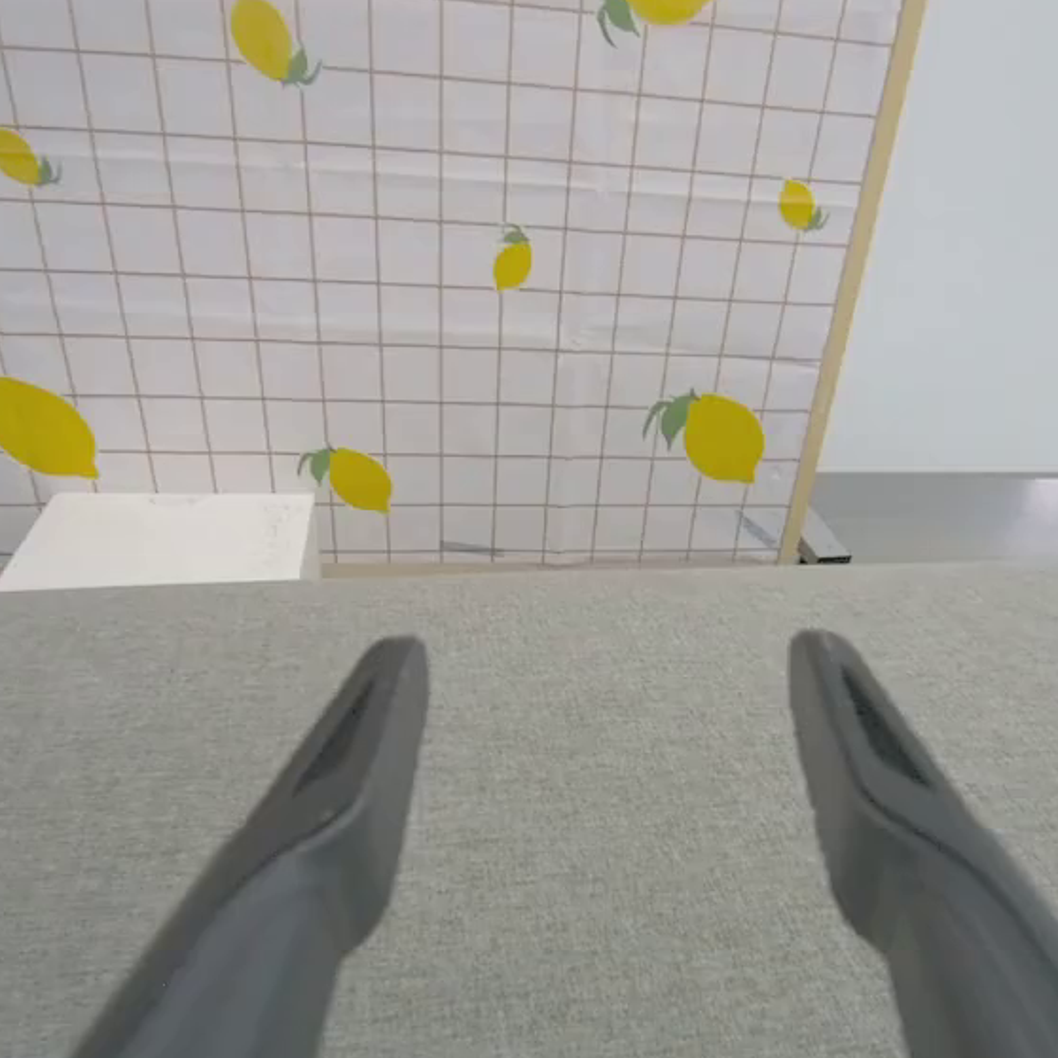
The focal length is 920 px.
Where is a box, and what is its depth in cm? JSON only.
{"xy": [165, 543], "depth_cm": 73.9}
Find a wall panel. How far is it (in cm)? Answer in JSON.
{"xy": [126, 232], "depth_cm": 68.0}
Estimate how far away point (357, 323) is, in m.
0.74
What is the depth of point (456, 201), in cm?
70.6
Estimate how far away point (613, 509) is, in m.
0.88
